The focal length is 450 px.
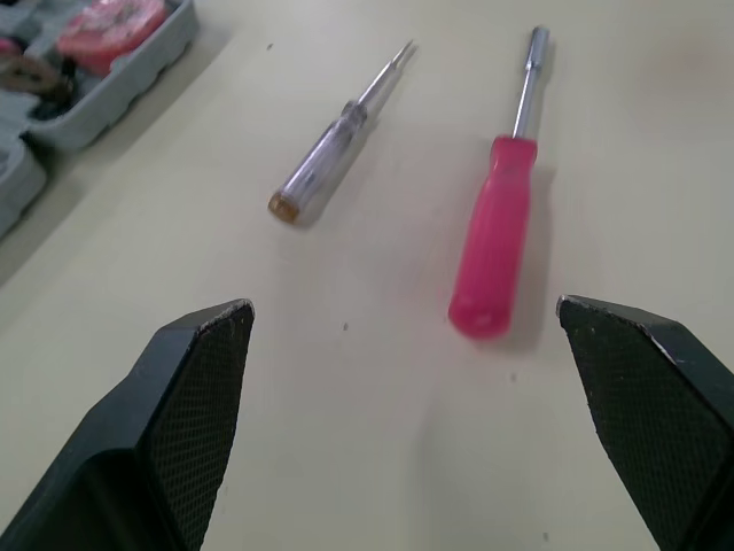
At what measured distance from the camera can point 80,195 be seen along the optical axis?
0.21m

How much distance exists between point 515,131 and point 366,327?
0.11 m

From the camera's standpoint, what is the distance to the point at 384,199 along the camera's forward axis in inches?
7.50

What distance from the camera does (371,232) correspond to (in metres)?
0.18

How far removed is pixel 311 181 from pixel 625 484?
0.16 m

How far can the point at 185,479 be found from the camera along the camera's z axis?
0.06m

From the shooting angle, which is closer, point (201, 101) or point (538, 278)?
point (538, 278)

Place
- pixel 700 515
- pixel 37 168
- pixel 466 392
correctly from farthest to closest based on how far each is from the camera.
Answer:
pixel 37 168 → pixel 466 392 → pixel 700 515

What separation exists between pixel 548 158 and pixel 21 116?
251mm

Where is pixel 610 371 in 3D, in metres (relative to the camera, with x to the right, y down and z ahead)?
(0.045, 0.018, 0.082)

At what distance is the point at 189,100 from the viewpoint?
234mm

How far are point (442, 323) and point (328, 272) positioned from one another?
0.05 meters

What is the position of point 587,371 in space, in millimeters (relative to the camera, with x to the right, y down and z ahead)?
(45, 19, 91)

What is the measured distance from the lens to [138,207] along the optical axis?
0.20m

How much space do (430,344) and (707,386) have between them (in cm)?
9.7

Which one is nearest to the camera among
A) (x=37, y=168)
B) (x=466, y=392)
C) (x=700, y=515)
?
(x=700, y=515)

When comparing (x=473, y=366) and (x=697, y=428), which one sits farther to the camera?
(x=473, y=366)

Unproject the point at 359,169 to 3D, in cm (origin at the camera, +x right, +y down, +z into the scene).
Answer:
(-0.3, -4.7, 20.0)

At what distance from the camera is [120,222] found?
0.654 ft

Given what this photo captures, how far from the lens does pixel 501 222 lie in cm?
15.7

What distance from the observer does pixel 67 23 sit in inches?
10.36

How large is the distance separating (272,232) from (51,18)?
9.19 inches

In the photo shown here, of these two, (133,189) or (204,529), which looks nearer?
(204,529)
